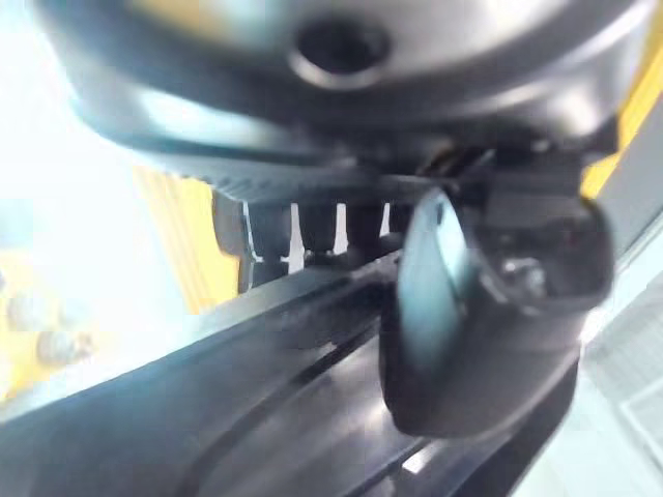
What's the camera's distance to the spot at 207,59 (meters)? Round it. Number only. 0.04
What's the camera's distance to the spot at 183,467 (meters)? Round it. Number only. 0.07
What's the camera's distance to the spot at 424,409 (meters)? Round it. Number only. 0.07
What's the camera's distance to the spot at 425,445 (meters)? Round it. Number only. 0.13
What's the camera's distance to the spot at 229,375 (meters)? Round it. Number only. 0.08
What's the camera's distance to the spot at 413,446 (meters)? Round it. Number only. 0.12
